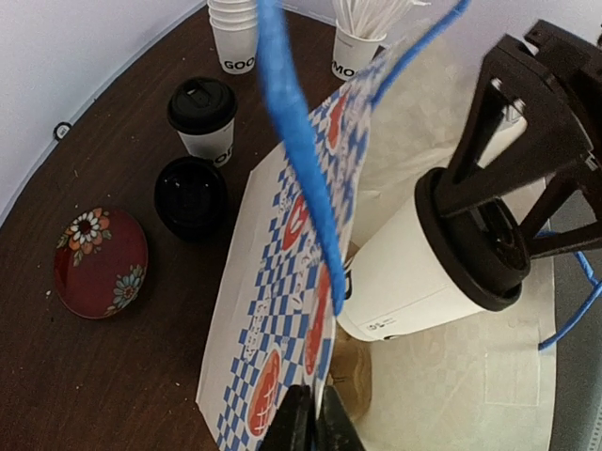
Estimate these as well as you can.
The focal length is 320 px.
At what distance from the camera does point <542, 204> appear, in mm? 159
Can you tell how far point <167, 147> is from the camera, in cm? 44.8
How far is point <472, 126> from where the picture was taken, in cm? 12.9
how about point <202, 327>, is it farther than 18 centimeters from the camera yes
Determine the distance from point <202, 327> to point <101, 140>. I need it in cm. 35.6
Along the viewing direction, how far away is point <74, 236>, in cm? 37.0
